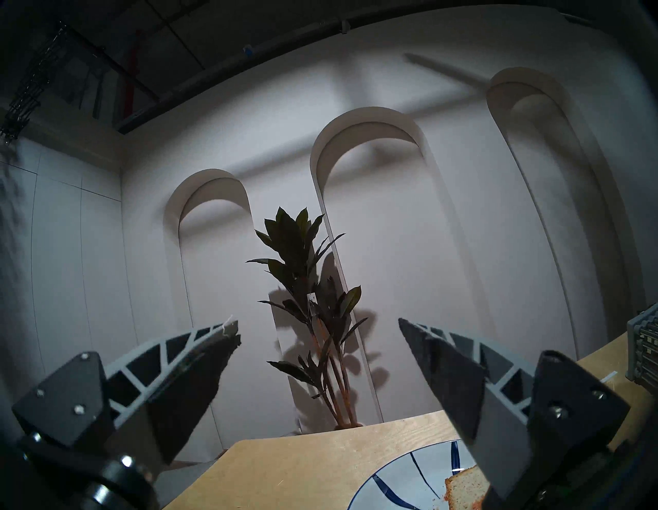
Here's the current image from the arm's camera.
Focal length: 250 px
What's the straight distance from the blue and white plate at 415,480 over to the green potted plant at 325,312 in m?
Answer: 1.208
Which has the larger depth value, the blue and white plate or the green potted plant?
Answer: green potted plant
